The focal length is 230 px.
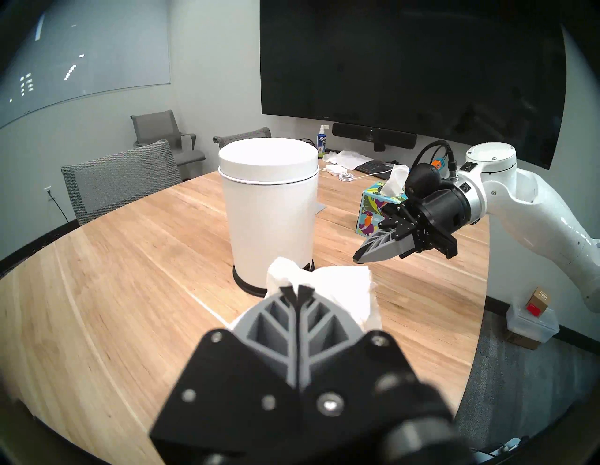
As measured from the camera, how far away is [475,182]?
0.284 meters

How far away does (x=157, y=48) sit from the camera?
187.8 centimetres

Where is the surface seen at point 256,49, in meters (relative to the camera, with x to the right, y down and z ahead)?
(-0.300, -1.288, 1.459)

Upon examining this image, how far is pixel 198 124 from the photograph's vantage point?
218.1 cm

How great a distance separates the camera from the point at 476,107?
0.852 m

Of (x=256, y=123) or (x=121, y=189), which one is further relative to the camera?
(x=256, y=123)

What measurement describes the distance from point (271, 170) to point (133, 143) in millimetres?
2529

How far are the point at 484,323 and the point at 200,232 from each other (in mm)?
1647

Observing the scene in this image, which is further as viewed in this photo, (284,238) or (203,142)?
(203,142)

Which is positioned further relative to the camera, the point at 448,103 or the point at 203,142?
the point at 203,142

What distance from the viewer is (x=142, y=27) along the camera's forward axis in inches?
65.15

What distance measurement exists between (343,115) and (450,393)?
128.9 centimetres

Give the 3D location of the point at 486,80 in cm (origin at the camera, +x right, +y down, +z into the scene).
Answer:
(79.9, -64.1, 77.7)

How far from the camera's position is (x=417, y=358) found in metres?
0.343

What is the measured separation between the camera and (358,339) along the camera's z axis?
74mm

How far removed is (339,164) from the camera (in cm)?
120.2

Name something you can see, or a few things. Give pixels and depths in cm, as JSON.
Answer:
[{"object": "colourful tissue box", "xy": [374, 211], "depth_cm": 59.0}]

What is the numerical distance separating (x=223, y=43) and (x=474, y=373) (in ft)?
8.983
